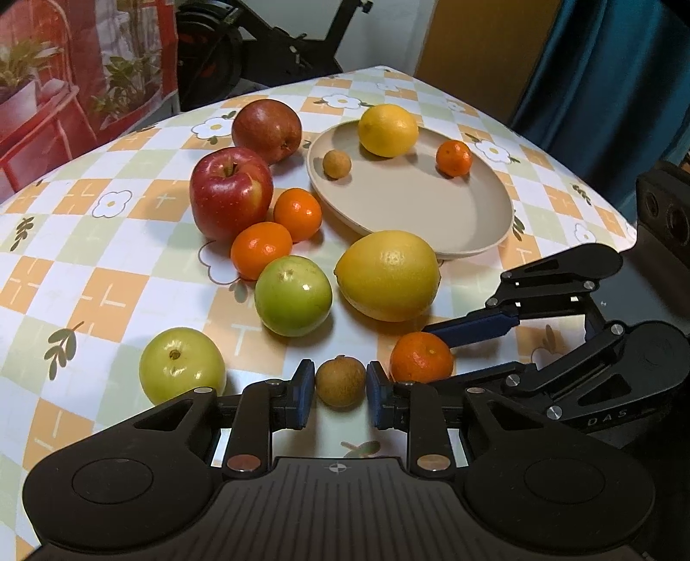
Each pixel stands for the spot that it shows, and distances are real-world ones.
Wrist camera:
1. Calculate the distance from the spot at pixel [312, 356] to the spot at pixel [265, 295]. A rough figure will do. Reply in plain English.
Best guess: 49 millimetres.
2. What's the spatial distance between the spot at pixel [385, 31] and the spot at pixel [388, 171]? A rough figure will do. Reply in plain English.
Around 1249 millimetres, point to point.
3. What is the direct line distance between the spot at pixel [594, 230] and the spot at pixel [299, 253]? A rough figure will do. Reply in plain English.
The distance is about 376 millimetres.
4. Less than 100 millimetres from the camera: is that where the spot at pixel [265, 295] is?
No
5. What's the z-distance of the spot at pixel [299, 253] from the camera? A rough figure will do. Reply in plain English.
It's about 233 millimetres away.
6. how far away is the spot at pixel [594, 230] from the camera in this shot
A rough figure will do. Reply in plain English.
About 320 millimetres.
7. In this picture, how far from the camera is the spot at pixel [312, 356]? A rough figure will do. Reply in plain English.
The spot at pixel [312, 356] sits about 191 millimetres away.
